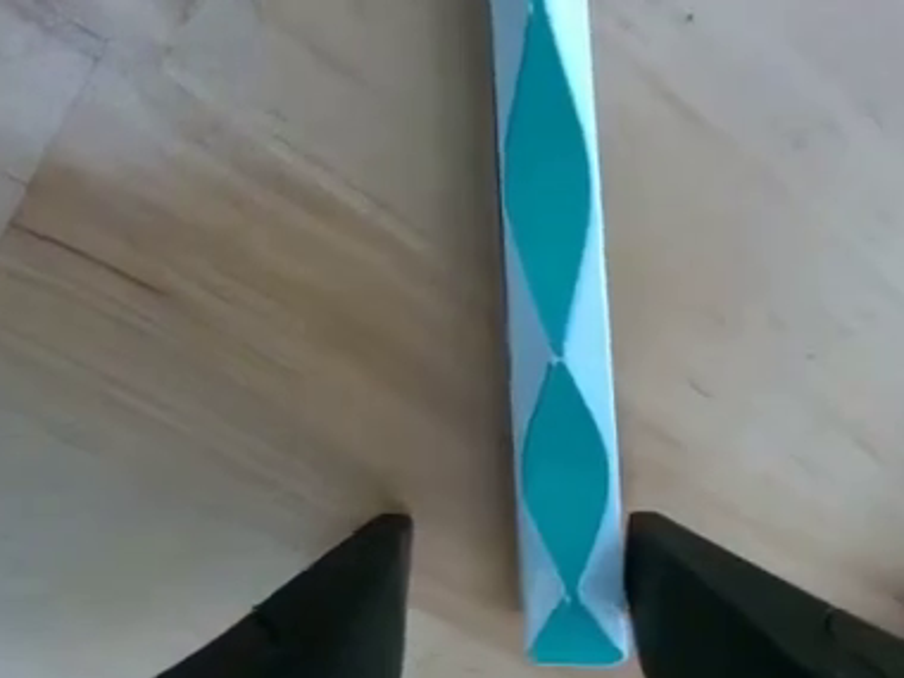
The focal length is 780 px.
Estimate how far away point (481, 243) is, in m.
0.089
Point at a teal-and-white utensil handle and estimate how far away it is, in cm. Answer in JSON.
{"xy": [543, 70], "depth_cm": 7.6}
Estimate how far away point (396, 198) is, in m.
0.085
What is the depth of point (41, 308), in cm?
8.6
